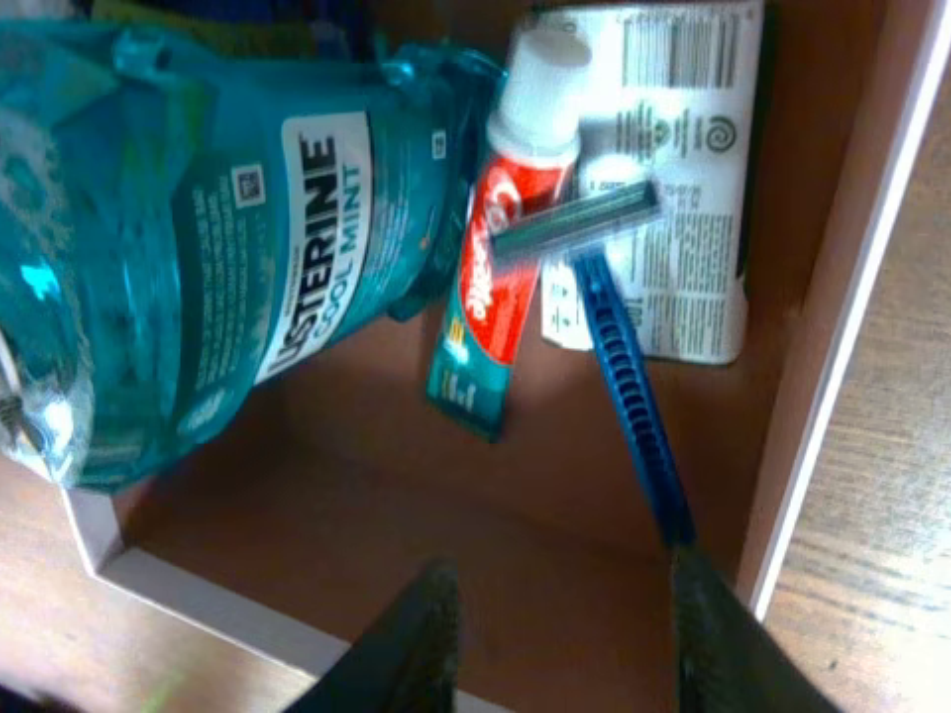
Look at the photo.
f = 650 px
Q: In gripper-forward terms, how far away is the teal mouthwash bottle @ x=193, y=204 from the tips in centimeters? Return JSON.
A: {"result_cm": 1.9}
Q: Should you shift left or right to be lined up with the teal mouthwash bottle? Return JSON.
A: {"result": "left"}
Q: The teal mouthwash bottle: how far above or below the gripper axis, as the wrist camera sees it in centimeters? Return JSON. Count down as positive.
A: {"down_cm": -5.3}
